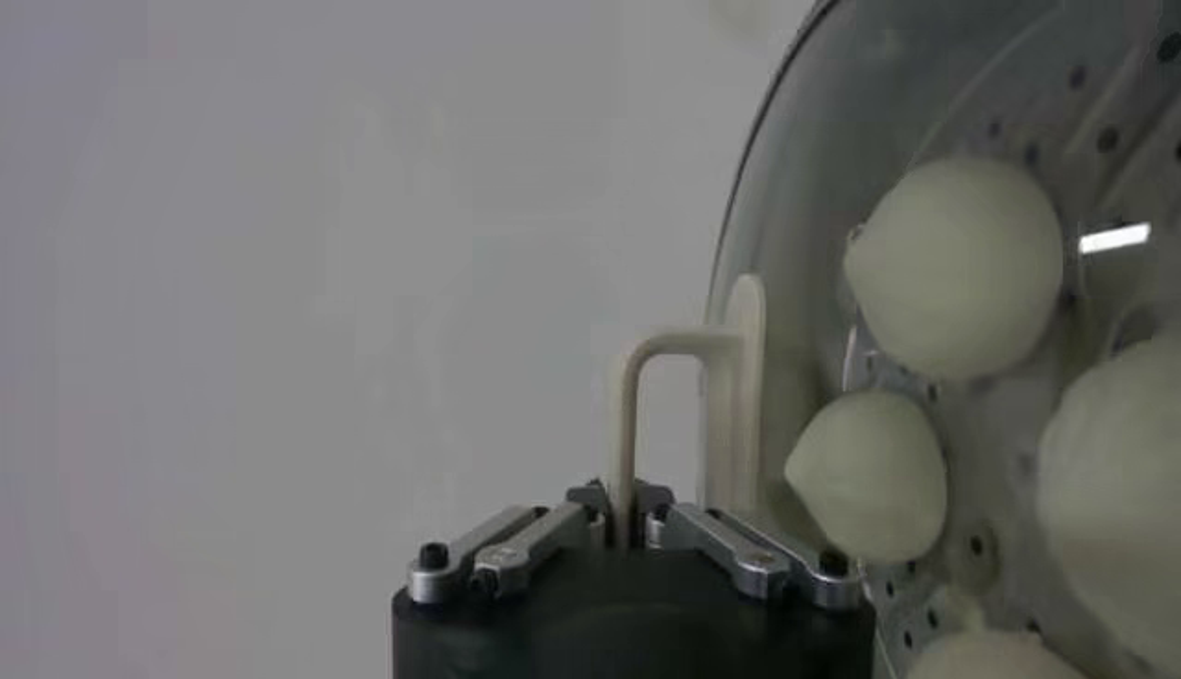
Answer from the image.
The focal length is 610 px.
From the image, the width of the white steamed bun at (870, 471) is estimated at 6 cm.
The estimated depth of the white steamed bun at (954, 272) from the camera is 19 cm.
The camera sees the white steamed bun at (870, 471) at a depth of 25 cm.
